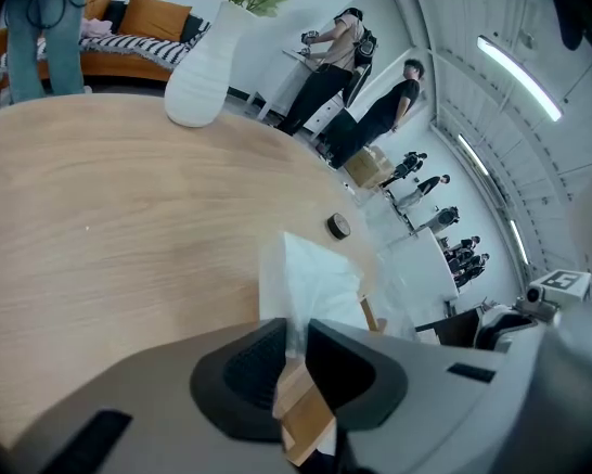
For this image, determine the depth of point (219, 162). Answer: ~229 millimetres
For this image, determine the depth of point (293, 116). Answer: ~1443 millimetres
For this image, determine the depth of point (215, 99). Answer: ~205 millimetres
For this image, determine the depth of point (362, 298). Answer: ~278 millimetres
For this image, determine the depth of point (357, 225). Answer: ~436 millimetres
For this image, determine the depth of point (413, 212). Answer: ~4460 millimetres
